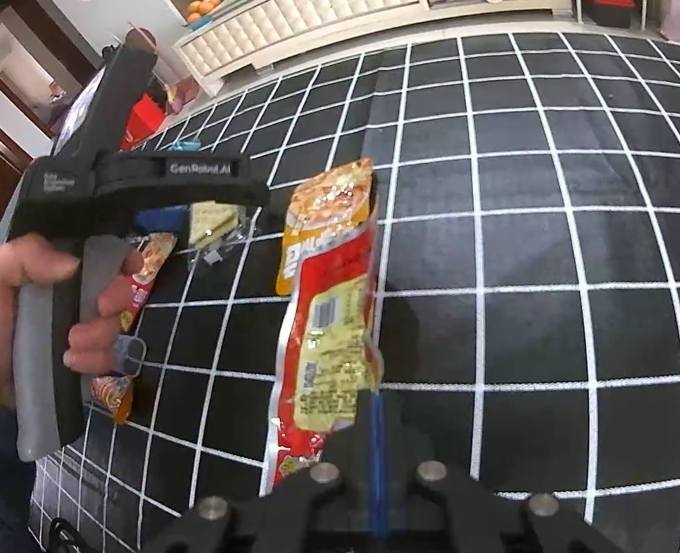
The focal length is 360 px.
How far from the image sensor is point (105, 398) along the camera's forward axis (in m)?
0.21

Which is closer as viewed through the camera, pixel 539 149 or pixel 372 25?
pixel 539 149

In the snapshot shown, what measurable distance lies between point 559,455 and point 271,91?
421mm

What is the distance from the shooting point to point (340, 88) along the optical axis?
31.3cm

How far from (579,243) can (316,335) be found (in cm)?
14.3

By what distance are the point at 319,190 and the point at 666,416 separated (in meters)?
0.24

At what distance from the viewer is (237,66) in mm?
1502

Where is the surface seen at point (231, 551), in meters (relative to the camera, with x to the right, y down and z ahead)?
(-0.024, 0.055, 0.056)

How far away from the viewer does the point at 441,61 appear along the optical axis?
27.9cm

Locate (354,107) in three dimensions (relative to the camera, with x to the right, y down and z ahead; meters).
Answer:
(0.010, -0.144, 0.285)

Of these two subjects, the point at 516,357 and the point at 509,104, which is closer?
the point at 516,357

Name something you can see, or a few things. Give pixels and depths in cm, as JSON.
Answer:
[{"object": "limp red-and-yellow snack packet", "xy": [329, 313], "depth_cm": 18.1}]

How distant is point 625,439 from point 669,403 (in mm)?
27

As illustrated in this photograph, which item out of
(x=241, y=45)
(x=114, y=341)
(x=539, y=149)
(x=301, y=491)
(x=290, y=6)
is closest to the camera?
(x=301, y=491)

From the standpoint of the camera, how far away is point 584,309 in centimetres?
13.9

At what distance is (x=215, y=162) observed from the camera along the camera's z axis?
171 millimetres

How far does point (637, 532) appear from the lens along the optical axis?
8.0 centimetres

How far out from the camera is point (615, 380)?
0.12 metres
